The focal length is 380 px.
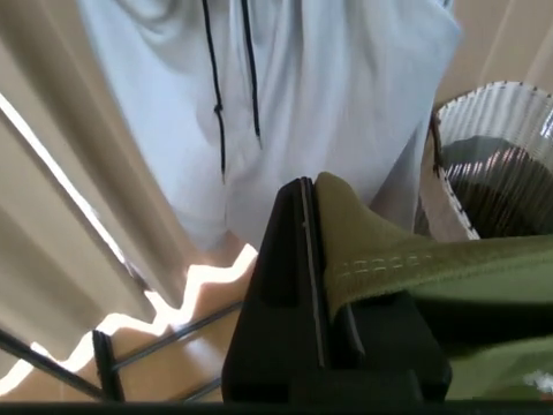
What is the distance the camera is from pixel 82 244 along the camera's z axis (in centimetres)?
75.9

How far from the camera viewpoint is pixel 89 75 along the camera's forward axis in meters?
0.55

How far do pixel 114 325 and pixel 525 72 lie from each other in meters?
1.33

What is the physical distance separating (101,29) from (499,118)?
3.045 ft

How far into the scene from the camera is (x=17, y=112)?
51.5cm

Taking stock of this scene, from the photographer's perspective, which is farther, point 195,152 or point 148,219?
point 148,219

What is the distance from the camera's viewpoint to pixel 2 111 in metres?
0.51

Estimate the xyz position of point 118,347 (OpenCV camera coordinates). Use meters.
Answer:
(-0.426, 0.375, 1.009)

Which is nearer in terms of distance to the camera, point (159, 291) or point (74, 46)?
point (74, 46)

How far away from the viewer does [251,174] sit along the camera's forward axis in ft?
1.56

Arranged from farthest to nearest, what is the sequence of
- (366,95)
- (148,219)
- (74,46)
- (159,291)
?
(159,291)
(148,219)
(74,46)
(366,95)

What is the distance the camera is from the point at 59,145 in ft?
1.86

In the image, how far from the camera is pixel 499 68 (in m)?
0.95

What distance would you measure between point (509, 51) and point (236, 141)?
33.05 inches

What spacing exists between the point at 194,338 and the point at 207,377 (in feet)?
0.36

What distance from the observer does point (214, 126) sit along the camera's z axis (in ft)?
1.64

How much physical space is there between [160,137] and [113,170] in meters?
0.17

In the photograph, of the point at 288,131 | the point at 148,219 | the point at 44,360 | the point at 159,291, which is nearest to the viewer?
the point at 288,131

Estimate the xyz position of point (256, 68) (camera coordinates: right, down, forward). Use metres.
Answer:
(-0.021, -0.137, 0.372)

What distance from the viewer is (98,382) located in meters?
0.95

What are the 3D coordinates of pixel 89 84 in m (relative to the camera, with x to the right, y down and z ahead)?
(-0.277, -0.181, 0.558)

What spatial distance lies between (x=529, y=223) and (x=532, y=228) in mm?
23

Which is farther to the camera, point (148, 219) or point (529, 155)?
point (529, 155)
